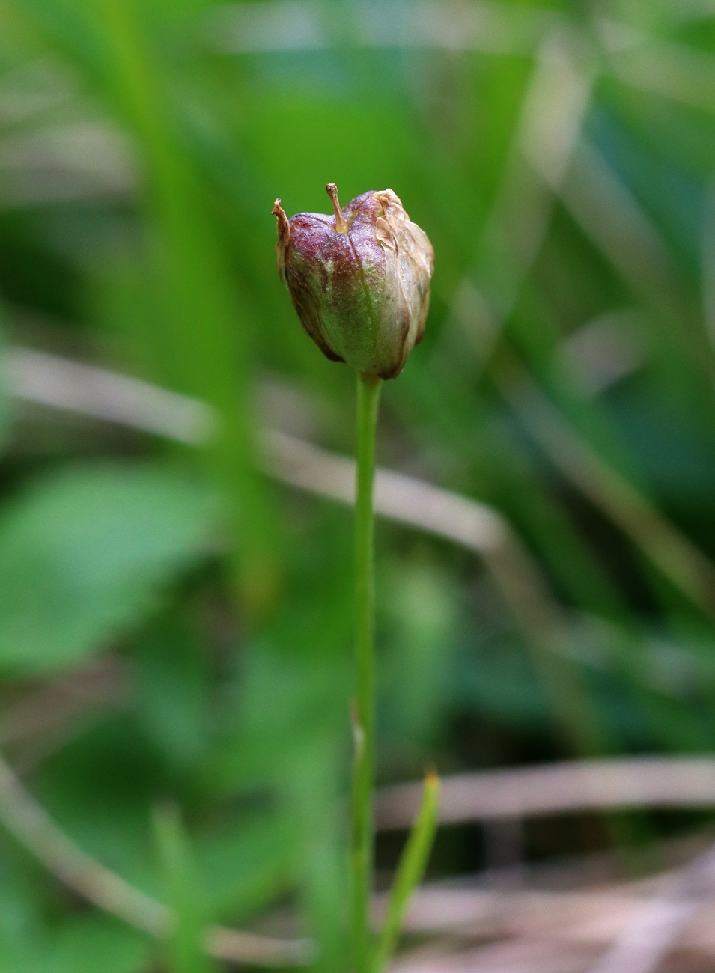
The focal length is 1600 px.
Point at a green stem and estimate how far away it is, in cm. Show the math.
Position in the image: (364, 676)
Endpoints: (360, 968), (364, 379)
Size in pixels = sqrt((364 - 360)^2 + (968 - 379)^2) = 589 px
Actual size: about 4.0 cm
Distance from the camera = focal length * actual size / size in pixels = 1600 * 4.0 / 589 = 10.9 cm
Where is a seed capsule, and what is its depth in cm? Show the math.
Position in the image: (358, 278)
Endpoints: (327, 187), (395, 376)
Size in pixels = sqrt((395 - 327)^2 + (376 - 187)^2) = 201 px
Actual size: about 1.3 cm
Distance from the camera = focal length * actual size / size in pixels = 1600 * 1.3 / 201 = 10.3 cm
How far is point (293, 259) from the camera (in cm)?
10.0
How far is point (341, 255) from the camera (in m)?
0.098
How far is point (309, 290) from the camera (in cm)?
10.0
